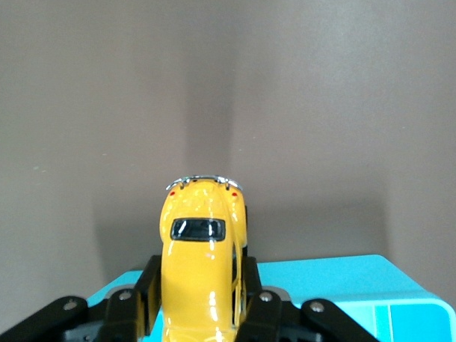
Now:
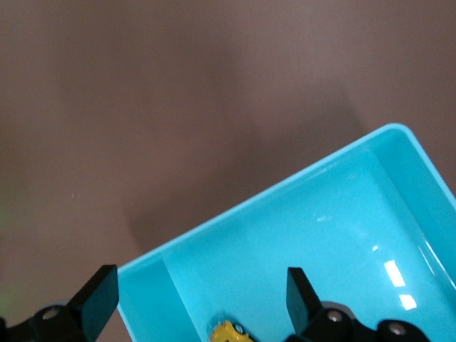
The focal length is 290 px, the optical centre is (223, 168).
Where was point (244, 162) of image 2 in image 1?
hidden
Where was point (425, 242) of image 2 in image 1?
out of view
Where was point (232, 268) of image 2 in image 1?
hidden
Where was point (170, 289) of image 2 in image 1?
hidden
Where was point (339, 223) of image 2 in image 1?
hidden
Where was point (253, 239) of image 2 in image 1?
hidden
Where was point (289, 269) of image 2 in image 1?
on the gripper
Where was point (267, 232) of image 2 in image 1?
hidden
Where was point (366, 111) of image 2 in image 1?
[399, 224]
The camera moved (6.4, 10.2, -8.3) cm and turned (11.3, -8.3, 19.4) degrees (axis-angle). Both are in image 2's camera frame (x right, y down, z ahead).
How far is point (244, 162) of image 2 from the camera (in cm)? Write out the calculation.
In image 1: hidden, so can't triangulate
Depth ≈ 36.3 cm
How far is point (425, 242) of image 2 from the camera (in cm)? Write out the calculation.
In image 1: out of view, so can't triangulate
Depth ≈ 30.6 cm
